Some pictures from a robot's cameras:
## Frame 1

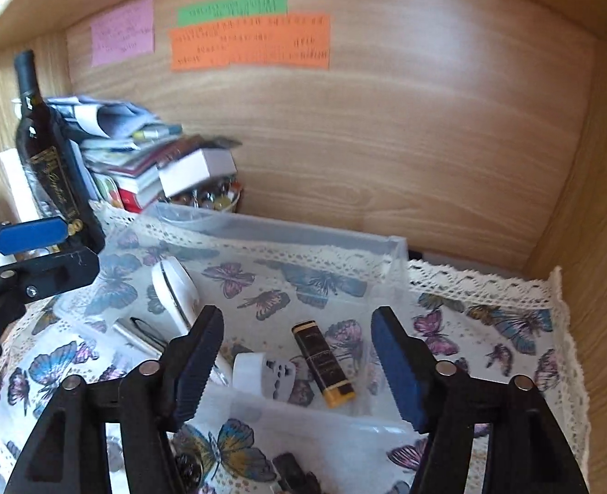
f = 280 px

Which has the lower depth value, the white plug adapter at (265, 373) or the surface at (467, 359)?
The white plug adapter at (265, 373)
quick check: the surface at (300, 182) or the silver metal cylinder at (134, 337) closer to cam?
The silver metal cylinder at (134, 337)
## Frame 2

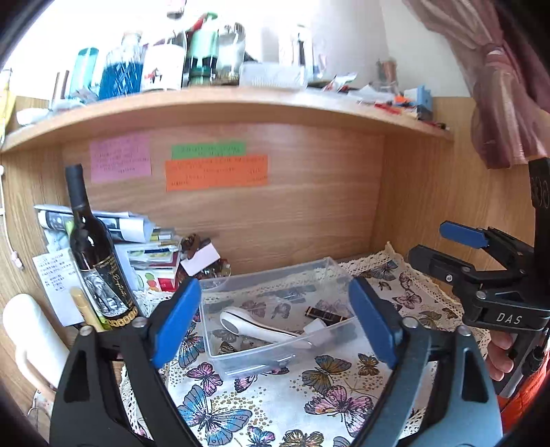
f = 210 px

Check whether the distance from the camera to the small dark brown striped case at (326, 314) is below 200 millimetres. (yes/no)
No
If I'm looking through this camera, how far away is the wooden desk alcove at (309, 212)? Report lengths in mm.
497 millimetres
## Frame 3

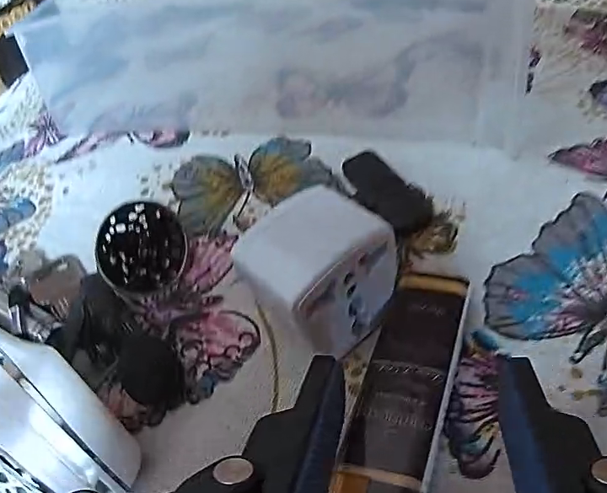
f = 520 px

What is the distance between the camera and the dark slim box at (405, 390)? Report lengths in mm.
125 millimetres
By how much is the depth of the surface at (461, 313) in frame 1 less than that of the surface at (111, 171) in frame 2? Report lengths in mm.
65 millimetres
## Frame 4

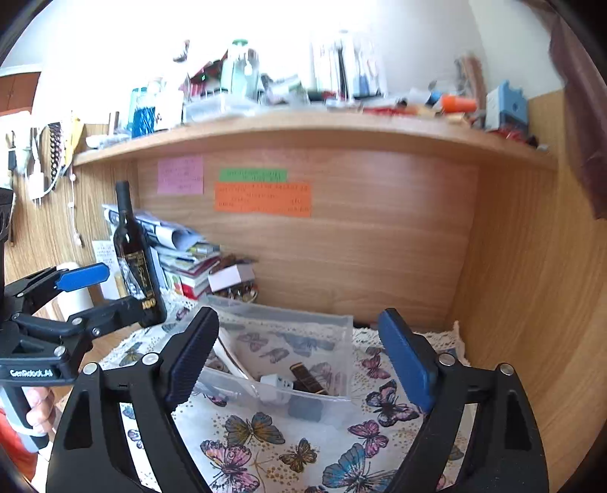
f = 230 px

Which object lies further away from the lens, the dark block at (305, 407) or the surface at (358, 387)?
The surface at (358, 387)
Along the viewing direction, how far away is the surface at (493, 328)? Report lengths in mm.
238 millimetres
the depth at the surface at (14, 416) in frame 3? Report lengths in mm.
120 millimetres
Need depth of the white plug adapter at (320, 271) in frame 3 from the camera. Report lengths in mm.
127 millimetres
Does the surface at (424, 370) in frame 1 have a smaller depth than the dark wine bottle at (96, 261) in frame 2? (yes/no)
Yes
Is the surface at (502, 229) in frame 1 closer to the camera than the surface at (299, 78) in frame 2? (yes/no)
No
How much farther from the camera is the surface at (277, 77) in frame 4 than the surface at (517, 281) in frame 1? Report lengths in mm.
105 millimetres
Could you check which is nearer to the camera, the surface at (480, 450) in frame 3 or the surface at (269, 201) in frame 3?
The surface at (480, 450) in frame 3
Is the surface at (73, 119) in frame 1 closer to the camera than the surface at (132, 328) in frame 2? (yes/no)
No
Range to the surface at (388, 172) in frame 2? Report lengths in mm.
491 millimetres
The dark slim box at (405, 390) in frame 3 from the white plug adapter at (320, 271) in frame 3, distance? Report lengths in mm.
37 millimetres
